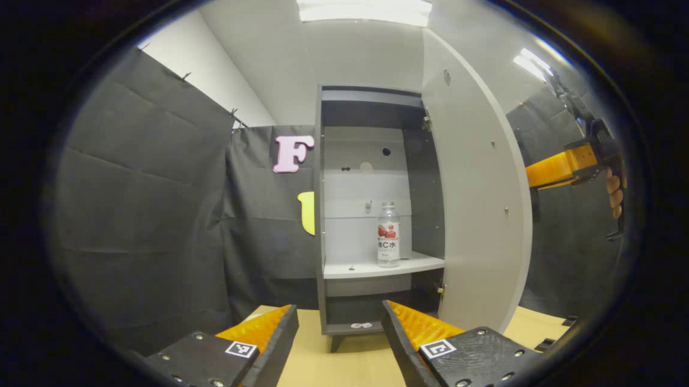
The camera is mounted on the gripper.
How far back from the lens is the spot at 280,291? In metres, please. Maybe 0.946 m.
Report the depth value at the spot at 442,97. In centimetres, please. About 44.8 cm from the camera.
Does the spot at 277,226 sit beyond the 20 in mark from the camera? Yes
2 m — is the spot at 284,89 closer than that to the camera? No
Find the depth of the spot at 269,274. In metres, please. About 0.970 m from the camera.
